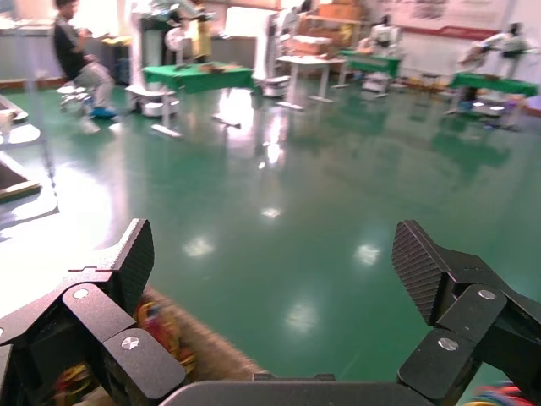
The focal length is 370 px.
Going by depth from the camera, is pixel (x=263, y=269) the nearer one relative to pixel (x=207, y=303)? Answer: no
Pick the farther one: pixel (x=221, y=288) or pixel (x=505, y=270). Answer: pixel (x=505, y=270)
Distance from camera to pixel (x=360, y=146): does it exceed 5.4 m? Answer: no
